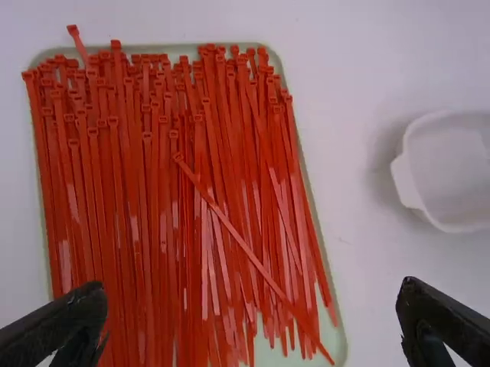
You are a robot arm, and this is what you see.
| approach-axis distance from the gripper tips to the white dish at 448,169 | 294 mm |
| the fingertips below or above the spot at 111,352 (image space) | above |
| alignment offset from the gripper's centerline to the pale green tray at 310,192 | right: 66 mm, down: 83 mm |
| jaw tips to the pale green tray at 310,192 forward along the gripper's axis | 232 mm |
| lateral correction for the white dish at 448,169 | right |
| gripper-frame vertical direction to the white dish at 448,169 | down |
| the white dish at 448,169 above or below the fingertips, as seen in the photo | above |
